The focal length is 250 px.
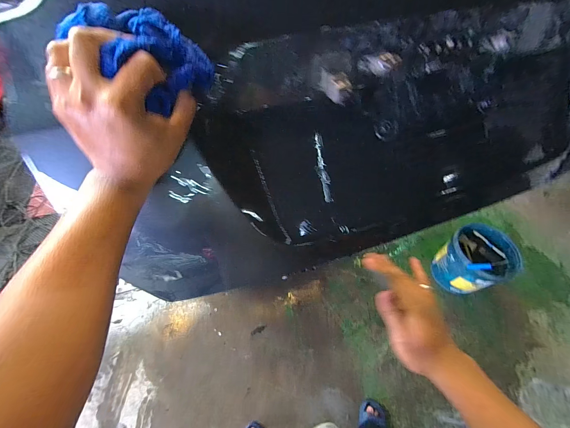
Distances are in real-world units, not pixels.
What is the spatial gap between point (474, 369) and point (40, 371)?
1.504 ft

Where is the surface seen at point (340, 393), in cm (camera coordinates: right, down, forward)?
(27.0, 86.9, 123.1)

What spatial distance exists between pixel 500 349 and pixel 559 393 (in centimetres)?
29.8

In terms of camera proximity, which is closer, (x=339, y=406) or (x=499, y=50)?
(x=499, y=50)

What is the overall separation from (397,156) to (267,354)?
4.068 feet

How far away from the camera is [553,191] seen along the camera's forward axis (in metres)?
1.966

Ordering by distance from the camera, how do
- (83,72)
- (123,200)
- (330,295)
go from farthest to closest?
(330,295), (123,200), (83,72)

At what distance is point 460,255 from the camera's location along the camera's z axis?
1330 millimetres

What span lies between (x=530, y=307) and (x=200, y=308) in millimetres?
1925

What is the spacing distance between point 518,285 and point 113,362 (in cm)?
233.2

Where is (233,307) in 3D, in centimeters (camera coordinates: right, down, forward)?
(-28.6, 52.3, 141.2)

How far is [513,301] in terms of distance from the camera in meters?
1.469

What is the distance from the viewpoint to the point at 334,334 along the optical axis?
1.372 m

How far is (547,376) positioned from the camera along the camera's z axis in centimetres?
130.9

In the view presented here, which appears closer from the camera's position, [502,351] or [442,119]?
[442,119]

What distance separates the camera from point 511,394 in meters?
1.283

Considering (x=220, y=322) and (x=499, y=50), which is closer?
(x=499, y=50)

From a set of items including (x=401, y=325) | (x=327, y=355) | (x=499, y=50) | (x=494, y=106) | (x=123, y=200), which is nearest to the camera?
(x=123, y=200)

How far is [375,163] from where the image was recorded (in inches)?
16.98

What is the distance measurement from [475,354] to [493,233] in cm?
66.0

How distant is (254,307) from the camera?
1.407 meters

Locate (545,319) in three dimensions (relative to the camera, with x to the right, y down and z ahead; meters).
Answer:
(1.492, 0.603, 1.454)

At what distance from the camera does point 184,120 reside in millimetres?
269
